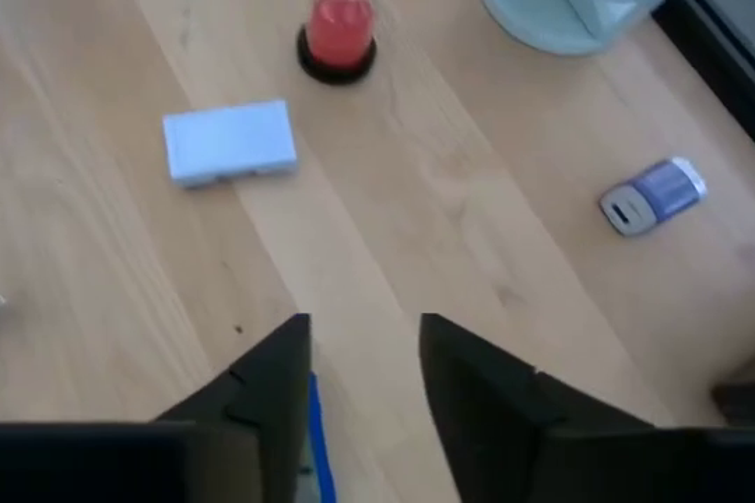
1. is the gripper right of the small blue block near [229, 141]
Yes.
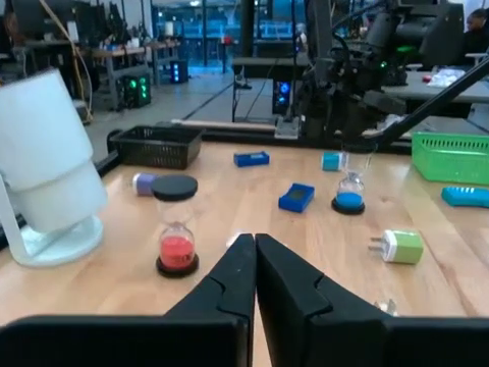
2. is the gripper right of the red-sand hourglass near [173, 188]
Yes.
